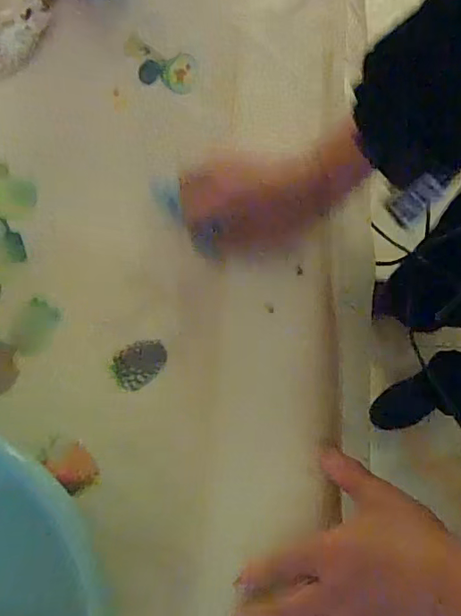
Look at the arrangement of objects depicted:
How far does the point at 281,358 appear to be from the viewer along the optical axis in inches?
16.48

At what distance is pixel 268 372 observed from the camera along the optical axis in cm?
41.7

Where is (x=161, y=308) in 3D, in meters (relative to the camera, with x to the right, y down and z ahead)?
(-0.055, -0.002, 0.434)

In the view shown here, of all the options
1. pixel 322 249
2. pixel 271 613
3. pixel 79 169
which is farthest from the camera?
pixel 79 169

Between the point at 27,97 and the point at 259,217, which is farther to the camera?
the point at 27,97

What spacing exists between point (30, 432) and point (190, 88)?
1.056ft

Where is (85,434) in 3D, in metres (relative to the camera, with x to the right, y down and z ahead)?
(-0.109, 0.095, 0.421)

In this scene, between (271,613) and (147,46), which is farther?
(147,46)

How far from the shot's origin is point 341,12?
0.48 metres

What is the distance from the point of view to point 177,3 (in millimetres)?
498

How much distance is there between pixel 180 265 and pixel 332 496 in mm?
216

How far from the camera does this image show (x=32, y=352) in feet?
1.44

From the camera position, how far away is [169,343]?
427 millimetres

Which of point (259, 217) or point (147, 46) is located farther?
point (147, 46)

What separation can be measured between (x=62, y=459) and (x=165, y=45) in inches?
14.91

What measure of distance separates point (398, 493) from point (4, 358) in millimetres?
320

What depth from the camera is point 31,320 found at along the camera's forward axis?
1.459ft

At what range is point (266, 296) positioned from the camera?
0.42 metres

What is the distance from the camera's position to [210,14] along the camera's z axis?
495 millimetres

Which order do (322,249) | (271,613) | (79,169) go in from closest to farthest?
(271,613), (322,249), (79,169)

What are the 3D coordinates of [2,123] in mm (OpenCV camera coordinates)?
(-206, -171, 485)

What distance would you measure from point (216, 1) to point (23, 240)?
300mm

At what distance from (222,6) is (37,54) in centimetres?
18.7
